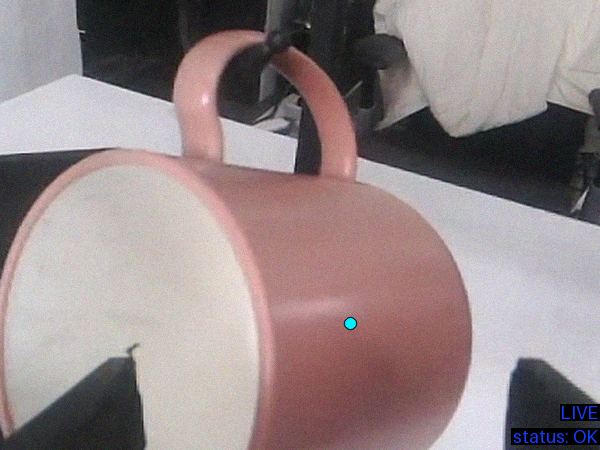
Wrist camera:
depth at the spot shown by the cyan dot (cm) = 13
